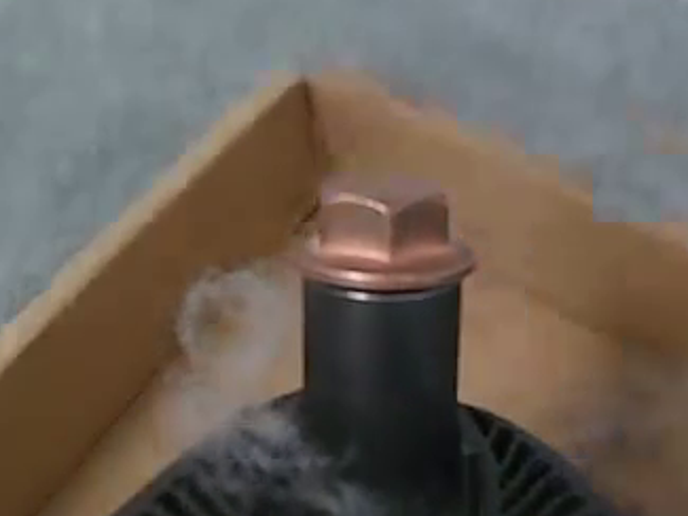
Question: Depth of the spot at pixel x=15, y=470 minus depth of the spot at pixel x=528, y=493, in centimeters?
Answer: 8.2 cm

